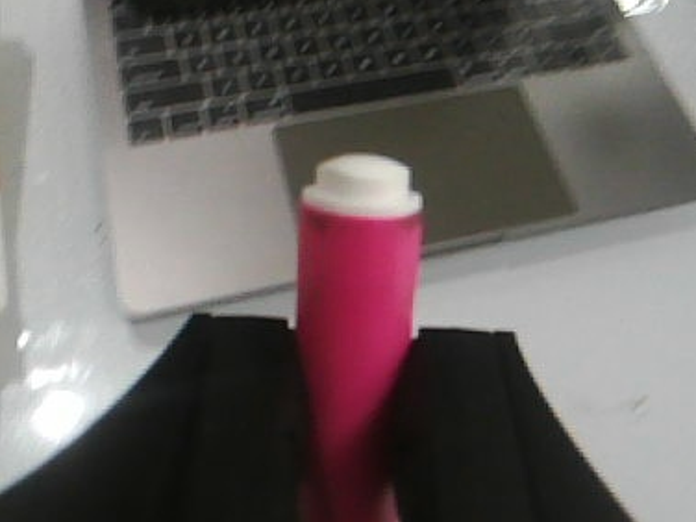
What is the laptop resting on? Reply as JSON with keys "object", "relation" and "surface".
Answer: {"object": "laptop", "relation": "on", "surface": "white tabletop"}
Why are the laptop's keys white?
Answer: The laptop's keys are not white; they are black.
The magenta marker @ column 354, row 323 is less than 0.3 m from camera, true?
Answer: Yes.
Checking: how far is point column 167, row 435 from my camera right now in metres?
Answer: 0.092 m.
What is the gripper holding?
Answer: The gripper is holding a pink marker-like object with a white end.
